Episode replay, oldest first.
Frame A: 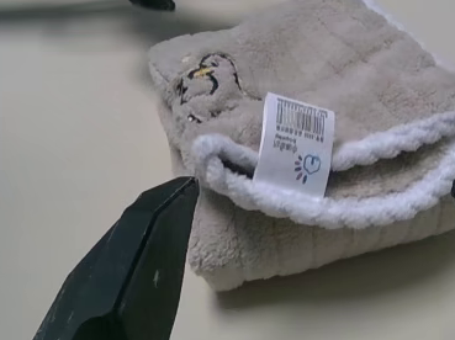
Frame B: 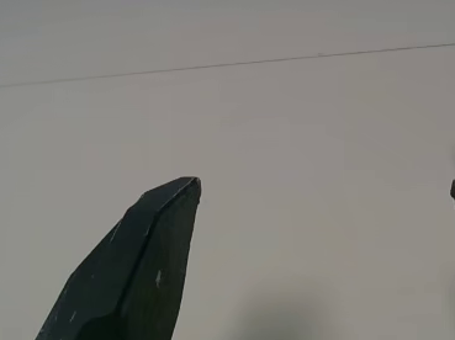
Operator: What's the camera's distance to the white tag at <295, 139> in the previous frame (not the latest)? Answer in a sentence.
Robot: It's about 15.7 centimetres away.
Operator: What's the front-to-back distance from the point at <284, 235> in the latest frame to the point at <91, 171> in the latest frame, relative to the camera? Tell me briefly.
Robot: Close to 7.1 centimetres.
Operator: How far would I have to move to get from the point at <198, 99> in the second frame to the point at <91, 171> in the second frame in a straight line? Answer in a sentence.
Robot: It's about 9.6 centimetres.
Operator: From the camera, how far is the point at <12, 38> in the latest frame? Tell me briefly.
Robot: About 55.8 centimetres.
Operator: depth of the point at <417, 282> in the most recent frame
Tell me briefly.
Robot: Around 16.2 centimetres.
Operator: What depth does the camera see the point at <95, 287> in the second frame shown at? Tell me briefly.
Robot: Estimated at 8.3 centimetres.
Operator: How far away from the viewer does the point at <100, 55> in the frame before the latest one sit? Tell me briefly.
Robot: Approximately 31.3 centimetres.
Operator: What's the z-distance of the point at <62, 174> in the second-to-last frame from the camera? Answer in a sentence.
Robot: The camera is 22.4 centimetres from the point at <62, 174> in the second-to-last frame.
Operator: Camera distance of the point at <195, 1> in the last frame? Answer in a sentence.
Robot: It's 58.0 centimetres away.
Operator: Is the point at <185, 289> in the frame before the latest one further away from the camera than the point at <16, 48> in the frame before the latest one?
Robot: No
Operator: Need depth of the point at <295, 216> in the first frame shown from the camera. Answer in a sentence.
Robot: That's 15.1 centimetres.
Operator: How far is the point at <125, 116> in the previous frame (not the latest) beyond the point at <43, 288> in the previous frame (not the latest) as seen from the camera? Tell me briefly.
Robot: Around 8.3 centimetres, I think.
